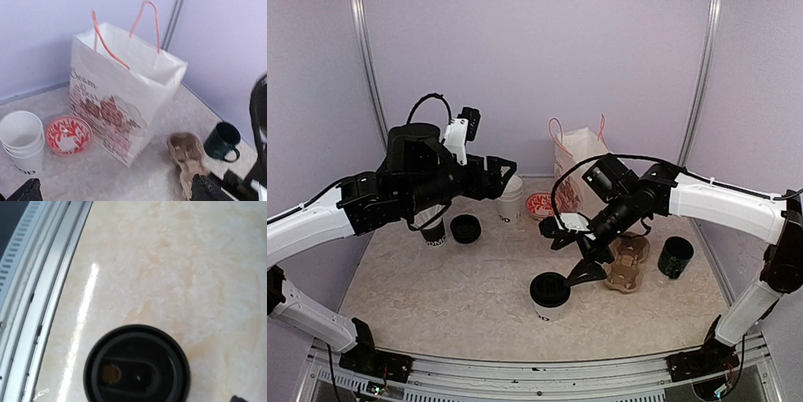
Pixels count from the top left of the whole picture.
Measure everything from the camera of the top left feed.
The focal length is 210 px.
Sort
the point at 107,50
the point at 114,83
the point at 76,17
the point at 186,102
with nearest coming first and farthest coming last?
the point at 114,83
the point at 107,50
the point at 76,17
the point at 186,102

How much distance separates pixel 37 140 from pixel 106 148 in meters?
0.209

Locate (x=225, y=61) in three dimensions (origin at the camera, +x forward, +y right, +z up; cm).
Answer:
(72.1, 35.4, 14.4)

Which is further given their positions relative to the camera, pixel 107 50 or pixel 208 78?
pixel 208 78

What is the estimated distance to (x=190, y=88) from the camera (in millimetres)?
895

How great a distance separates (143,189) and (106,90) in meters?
0.256

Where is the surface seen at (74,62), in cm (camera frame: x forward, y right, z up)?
(40.6, -12.1, 7.8)

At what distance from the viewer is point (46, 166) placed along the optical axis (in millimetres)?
441

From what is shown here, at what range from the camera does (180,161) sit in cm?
53.0

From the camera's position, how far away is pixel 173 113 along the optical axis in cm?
68.3

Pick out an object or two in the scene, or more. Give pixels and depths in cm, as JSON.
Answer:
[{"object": "bag", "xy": [122, 96], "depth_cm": 37.4}]

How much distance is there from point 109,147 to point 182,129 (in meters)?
0.258

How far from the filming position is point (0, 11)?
39.1 cm

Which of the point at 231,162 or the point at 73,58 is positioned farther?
the point at 231,162

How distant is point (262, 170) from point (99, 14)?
0.589 meters

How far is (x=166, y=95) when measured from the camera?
1.102 feet

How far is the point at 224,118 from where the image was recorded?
2.626ft

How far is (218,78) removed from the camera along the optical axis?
2.536ft
